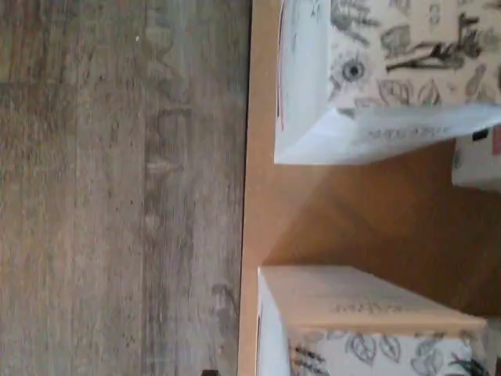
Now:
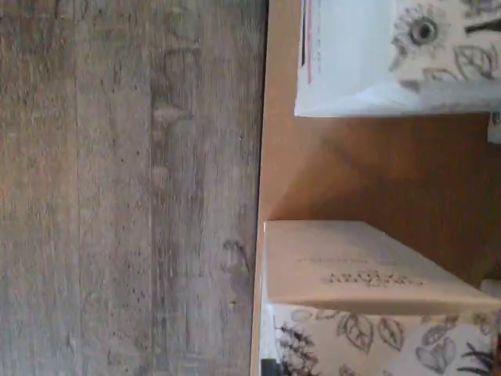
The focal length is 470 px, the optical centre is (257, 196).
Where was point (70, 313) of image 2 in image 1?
[61, 359]
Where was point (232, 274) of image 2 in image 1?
[220, 318]
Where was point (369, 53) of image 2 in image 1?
[317, 92]
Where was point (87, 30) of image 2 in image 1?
[89, 93]
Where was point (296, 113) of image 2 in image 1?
[275, 161]
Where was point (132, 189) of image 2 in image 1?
[125, 237]
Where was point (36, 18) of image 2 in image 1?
[42, 84]
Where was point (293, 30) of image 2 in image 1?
[271, 90]
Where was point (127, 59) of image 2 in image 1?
[124, 119]
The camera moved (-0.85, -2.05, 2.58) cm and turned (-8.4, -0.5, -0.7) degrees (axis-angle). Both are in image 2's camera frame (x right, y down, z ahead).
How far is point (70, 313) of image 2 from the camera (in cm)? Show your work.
In image 1: (61, 359)
Lens distortion: small
Without the rotation = (61, 359) rotated by (8.4, 0.5, 0.7) degrees = (72, 282)
Shift in y = 282 - 313 = -31 px
Pixels from centre = 282 - 196 = 86 px
Depth = (focal length * move down - pixels from centre * move ahead) / shift = (470 * (-2.05) - 86 * 2.58) / (-31) = (-963.5 - 221.88) / (-31) = -1185.38 / (-31) = 38.2 cm
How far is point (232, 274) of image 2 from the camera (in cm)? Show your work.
In image 1: (220, 318)
Lens distortion: small
Without the rotation = (220, 318) rotated by (8.4, 0.5, 0.7) degrees = (224, 246)
Shift in y = 246 - 274 = -28 px
Pixels from centre = 246 - 196 = 50 px
Depth = (focal length * move down - pixels from centre * move ahead) / shift = (470 * (-2.05) - 50 * 2.58) / (-28) = (-963.5 - 129) / (-28) = -1092.5 / (-28) = 39.0 cm
